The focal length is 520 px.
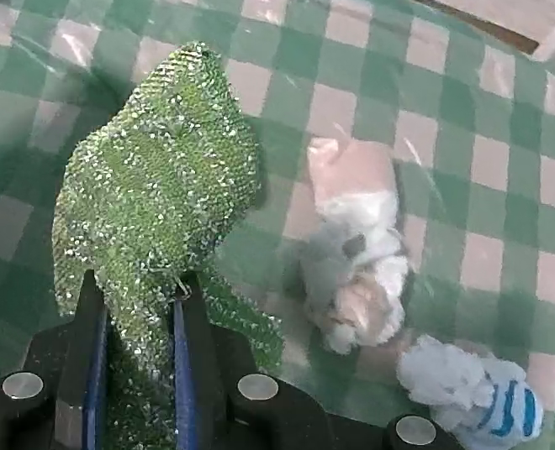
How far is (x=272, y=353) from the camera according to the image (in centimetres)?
13.7

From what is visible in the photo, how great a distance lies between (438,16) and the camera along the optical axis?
13.85 inches

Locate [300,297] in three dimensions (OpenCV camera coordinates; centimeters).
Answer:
(1.4, 4.1, 29.6)

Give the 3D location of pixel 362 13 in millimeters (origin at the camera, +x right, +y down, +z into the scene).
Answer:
(66, -145, 344)

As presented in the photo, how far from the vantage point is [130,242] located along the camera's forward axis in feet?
0.350

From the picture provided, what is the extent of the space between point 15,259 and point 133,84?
13.3 centimetres

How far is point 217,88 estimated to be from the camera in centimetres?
12.0

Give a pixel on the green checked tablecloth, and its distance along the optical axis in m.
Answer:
[482,136], 0.349 m

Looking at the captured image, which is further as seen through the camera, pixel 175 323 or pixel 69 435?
pixel 175 323

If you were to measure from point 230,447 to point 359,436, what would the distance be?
0.068 feet

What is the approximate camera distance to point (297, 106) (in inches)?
13.04

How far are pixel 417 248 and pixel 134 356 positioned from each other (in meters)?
0.250

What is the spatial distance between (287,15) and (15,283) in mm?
248

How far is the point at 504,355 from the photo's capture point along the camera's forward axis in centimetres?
30.5

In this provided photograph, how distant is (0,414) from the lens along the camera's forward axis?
0.065 m

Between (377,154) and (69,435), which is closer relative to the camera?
(69,435)

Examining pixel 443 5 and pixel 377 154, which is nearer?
pixel 377 154

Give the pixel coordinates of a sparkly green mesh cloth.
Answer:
(162, 186)

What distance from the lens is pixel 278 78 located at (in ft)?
1.094
